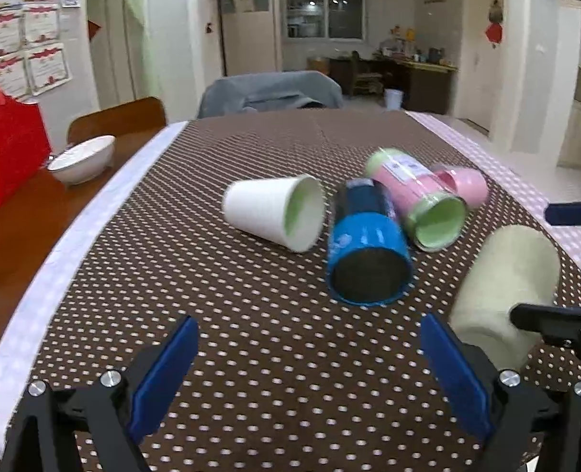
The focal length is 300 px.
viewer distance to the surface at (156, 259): 0.290 m
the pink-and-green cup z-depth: 0.258 m
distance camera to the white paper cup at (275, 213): 0.253 m
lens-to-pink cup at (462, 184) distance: 0.287 m
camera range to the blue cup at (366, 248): 0.200 m
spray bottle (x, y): not visible
